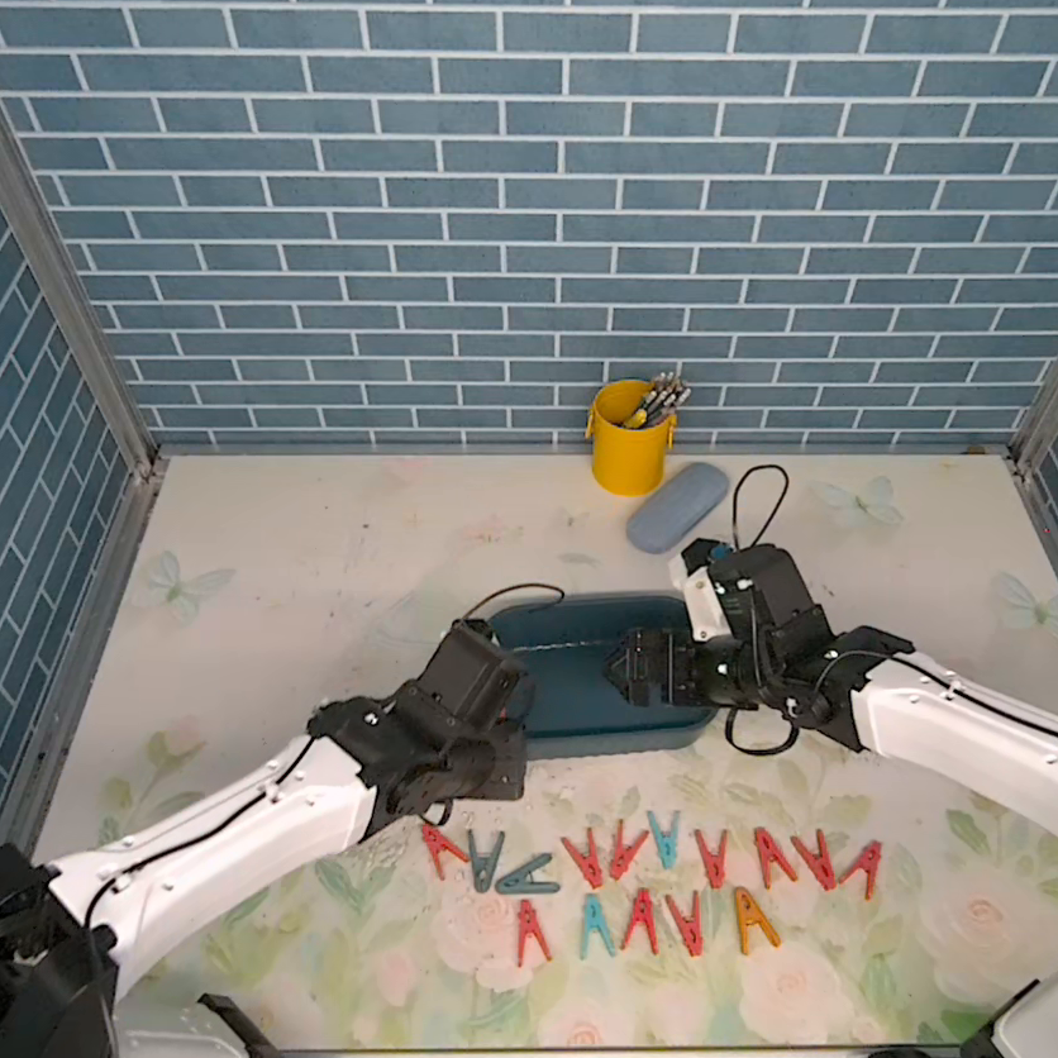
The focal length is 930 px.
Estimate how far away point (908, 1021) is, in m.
0.802
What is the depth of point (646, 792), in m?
0.931
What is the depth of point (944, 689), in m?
0.591
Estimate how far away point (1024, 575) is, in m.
1.115
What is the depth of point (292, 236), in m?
1.027
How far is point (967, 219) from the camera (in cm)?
101.2
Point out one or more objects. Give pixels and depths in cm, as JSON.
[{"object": "orange clothespin in box", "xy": [746, 906], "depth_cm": 85.1}, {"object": "yellow metal bucket", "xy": [628, 461], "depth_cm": 116.0}, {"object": "pens in bucket", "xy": [667, 392], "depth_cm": 105.9}]
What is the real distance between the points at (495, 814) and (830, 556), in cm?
51.5
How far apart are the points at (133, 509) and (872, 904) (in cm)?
99.0
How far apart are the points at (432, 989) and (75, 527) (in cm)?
68.6
